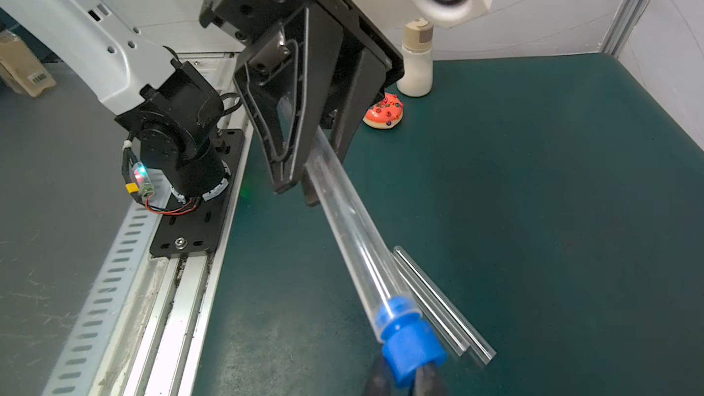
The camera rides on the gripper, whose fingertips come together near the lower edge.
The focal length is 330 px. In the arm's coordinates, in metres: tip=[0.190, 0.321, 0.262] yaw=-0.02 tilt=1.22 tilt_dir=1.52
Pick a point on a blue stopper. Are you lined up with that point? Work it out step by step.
Blue stopper: pixel (406, 349)
Where the gripper would land, going straight down: (399, 377)
Error right in the image ≈ 0.001 m
Error up in the image ≈ 0.004 m
Image right, in the arm's axes = (cos(yaw), sin(yaw)) = (cos(-0.02), sin(-0.02)) = (1.000, -0.020)
Image up, in the arm's axes = (-sin(yaw), cos(yaw)) = (0.020, 1.000)
Move = error right × image right + error up × image up = 0.001 × (1.000, -0.020) + 0.004 × (0.020, 1.000) = (0.001, 0.004) m
New position = tip + move = (0.190, 0.321) + (0.001, 0.004) = (0.191, 0.325) m
Distance to move = √(0.001² + 0.004²) = 0.004 m
Lined up (within 0.02 m)? 0.004 < 0.02, so yes
